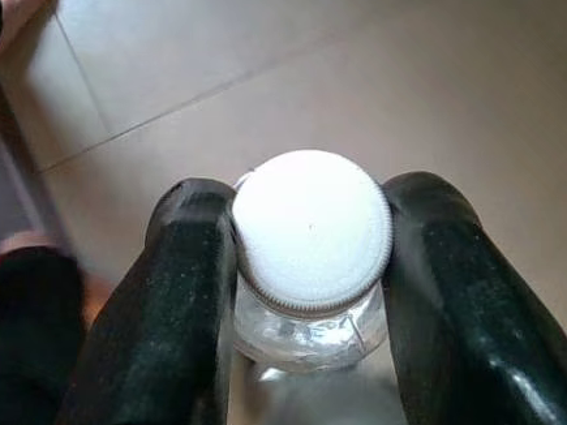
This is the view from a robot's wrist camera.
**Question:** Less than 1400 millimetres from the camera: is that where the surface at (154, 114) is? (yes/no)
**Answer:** yes

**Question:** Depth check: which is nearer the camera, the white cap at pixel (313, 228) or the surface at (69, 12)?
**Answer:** white cap at pixel (313, 228)

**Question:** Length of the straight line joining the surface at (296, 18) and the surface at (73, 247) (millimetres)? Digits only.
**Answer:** 408

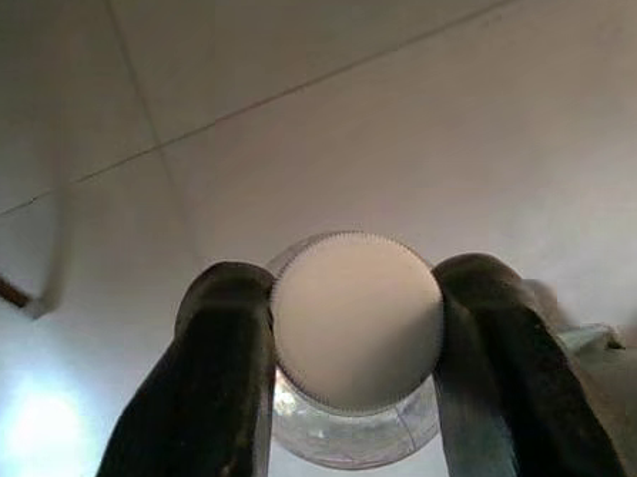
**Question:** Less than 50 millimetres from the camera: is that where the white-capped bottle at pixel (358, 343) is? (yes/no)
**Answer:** no

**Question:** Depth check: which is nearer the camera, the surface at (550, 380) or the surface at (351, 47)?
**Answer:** surface at (550, 380)

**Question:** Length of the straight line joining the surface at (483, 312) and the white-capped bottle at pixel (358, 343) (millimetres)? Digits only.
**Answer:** 19

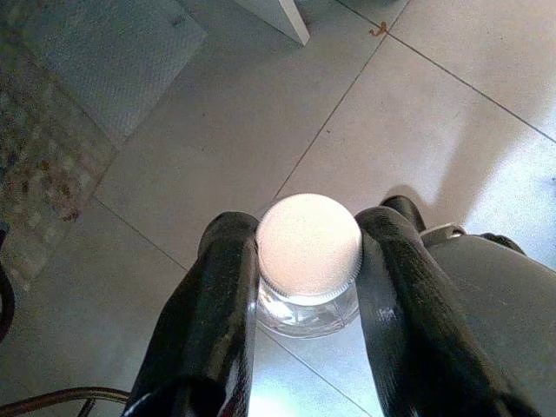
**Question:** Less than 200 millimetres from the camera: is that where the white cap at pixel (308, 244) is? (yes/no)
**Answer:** yes

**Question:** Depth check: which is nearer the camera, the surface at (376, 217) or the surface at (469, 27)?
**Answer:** surface at (376, 217)

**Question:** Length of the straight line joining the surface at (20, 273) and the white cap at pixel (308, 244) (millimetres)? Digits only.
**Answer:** 1124

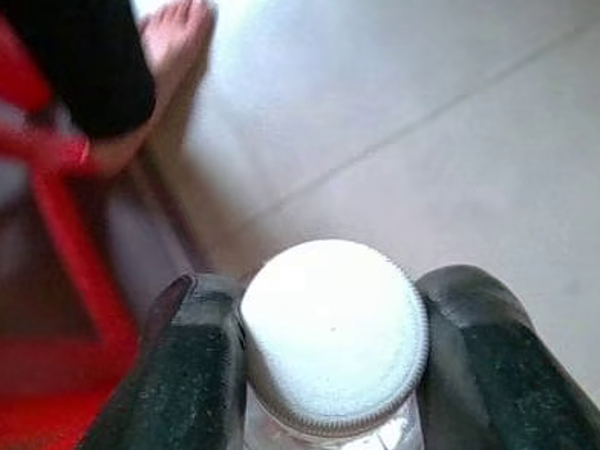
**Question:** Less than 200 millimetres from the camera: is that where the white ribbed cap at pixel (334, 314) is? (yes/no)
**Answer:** yes

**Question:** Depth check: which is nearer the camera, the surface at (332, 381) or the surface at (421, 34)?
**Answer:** surface at (332, 381)

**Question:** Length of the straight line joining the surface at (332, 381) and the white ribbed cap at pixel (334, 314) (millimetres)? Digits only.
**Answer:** 9

